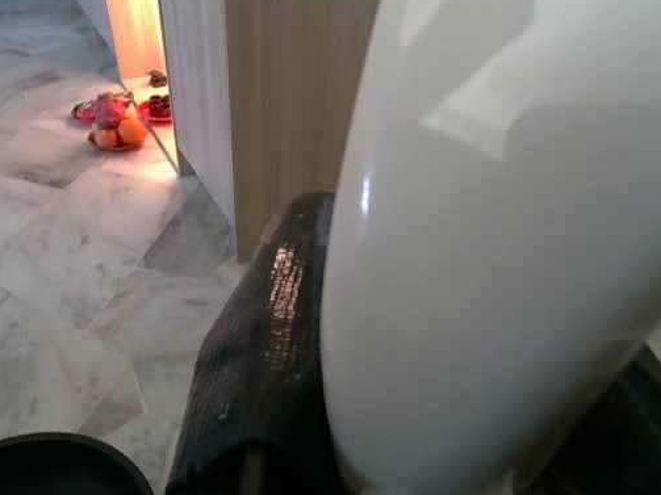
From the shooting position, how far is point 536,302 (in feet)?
0.213

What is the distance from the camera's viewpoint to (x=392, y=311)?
0.073 meters

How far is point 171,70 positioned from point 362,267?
1.250 m

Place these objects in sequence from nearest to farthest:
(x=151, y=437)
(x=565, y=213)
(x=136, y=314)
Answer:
(x=565, y=213)
(x=151, y=437)
(x=136, y=314)

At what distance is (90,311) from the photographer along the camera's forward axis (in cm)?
103.6

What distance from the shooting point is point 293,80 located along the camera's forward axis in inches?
37.45

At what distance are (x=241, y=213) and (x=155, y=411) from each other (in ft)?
1.329

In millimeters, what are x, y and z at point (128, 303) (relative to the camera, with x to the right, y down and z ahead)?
(-399, 111, 1057)

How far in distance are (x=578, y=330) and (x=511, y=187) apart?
2.1 centimetres

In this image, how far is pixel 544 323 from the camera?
0.066 metres

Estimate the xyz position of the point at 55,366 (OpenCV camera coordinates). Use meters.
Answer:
(-0.481, 0.209, 0.942)

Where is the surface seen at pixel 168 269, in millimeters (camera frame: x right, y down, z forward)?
(-343, 47, 1137)

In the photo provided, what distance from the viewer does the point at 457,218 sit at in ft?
0.211

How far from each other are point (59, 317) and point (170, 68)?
586 millimetres

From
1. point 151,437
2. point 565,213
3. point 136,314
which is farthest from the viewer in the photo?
point 136,314

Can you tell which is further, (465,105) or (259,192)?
(259,192)

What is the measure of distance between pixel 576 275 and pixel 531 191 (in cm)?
1.2

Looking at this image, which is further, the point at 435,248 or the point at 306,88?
the point at 306,88

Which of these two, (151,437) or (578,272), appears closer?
(578,272)

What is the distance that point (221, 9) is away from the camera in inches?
33.04

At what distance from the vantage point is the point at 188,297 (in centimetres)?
108.4

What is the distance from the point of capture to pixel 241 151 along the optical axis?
98.9cm
